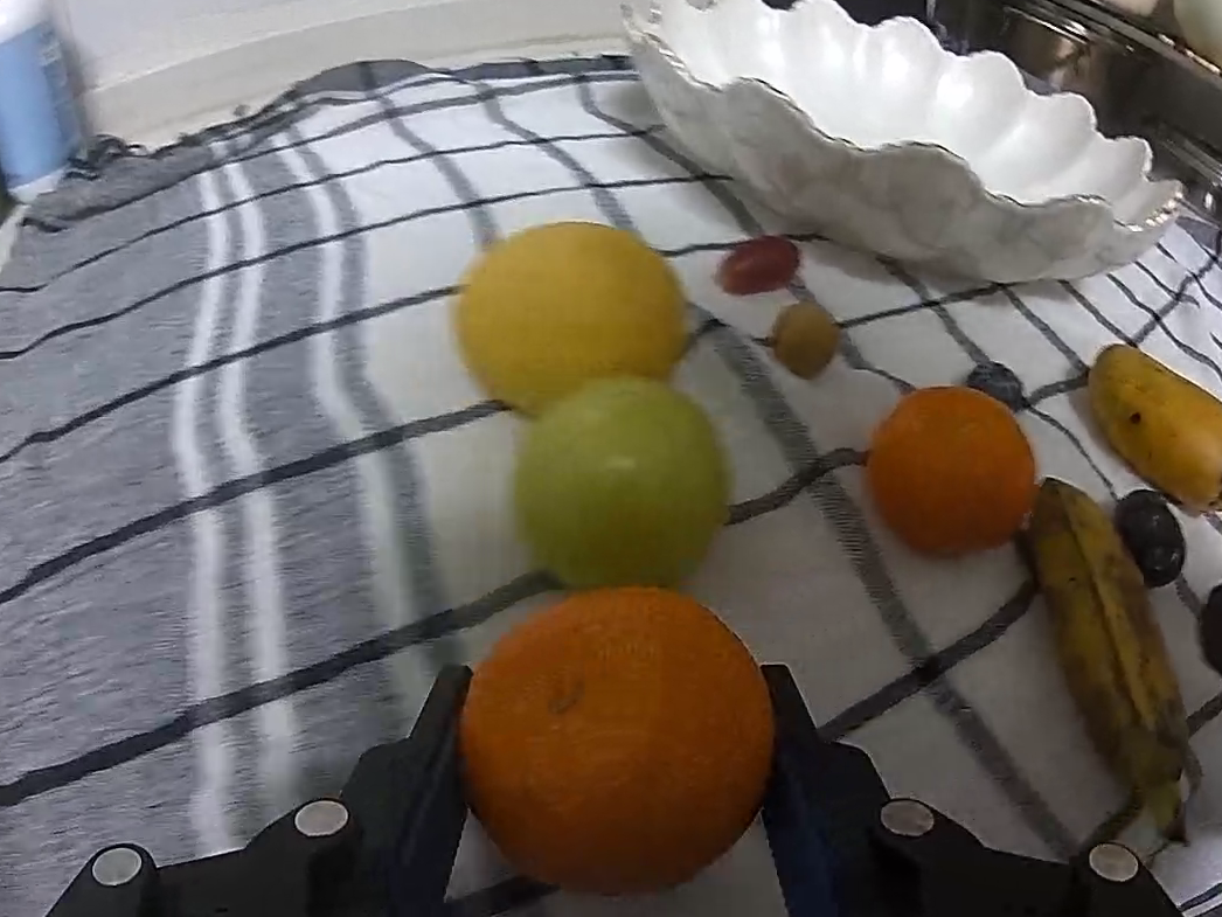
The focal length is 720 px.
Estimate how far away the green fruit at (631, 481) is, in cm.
15.2
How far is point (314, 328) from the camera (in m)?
0.225
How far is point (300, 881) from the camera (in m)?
0.062
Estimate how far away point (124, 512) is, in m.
0.170
